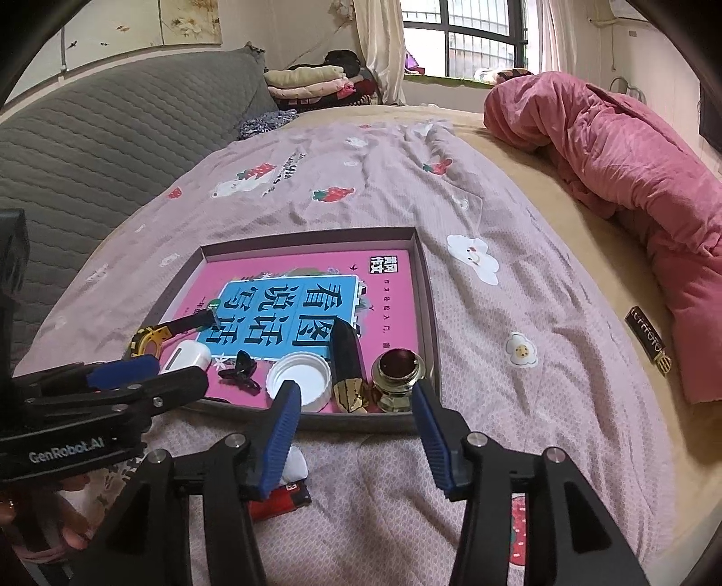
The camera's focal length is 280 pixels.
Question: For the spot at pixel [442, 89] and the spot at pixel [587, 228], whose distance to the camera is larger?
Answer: The spot at pixel [442, 89].

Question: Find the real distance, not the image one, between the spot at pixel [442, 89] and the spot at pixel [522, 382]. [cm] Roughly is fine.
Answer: About 289 centimetres.

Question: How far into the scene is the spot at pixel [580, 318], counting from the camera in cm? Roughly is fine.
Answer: About 22 centimetres.

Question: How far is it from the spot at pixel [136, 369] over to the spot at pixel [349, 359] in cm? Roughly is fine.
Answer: About 16 centimetres.

